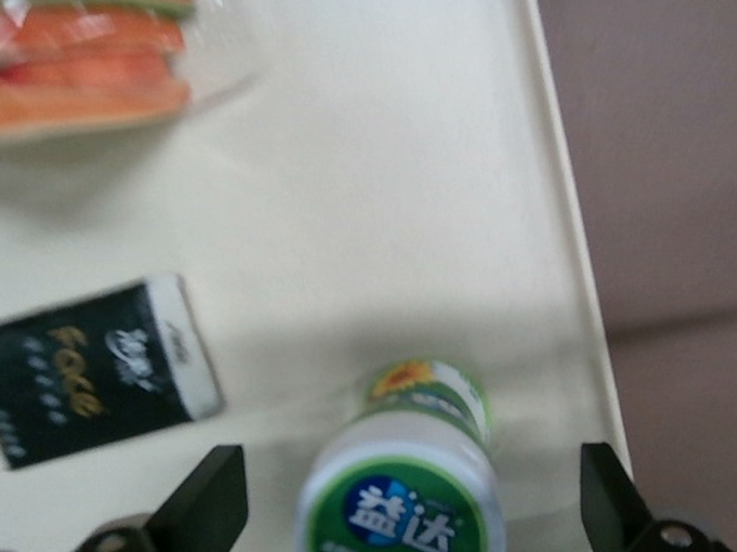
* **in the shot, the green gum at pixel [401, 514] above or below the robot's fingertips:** below
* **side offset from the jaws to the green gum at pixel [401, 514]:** 0.3 centimetres left
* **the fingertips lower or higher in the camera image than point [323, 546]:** higher
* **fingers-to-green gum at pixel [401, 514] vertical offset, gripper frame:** 0.8 centimetres down
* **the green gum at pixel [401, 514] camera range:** 13.9 centimetres
